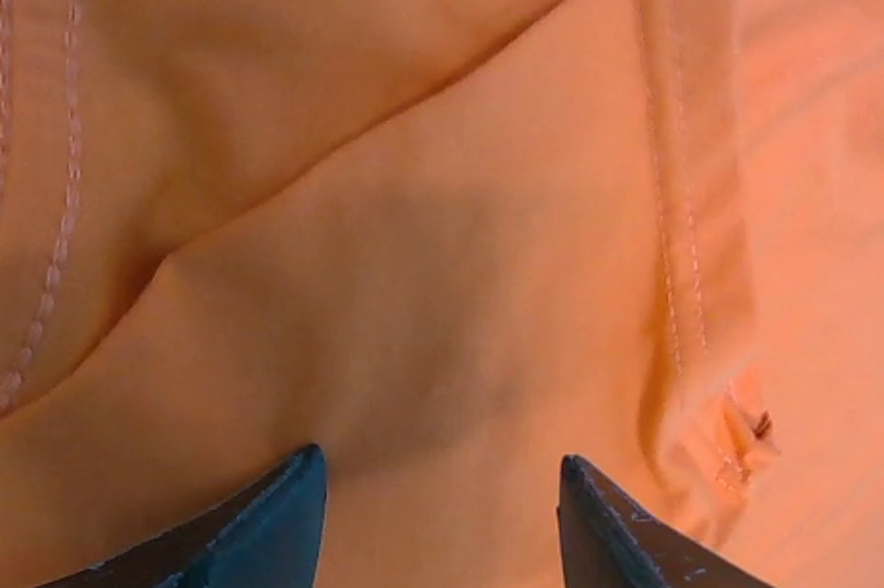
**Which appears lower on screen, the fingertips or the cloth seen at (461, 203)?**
In the picture, the fingertips appear lower than the cloth seen at (461, 203).

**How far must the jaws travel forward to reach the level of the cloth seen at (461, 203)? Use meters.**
0.040 meters from the fingertips.

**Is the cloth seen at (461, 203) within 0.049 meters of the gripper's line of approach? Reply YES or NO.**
YES.

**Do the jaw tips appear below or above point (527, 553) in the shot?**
In the shot, the jaw tips are above point (527, 553).

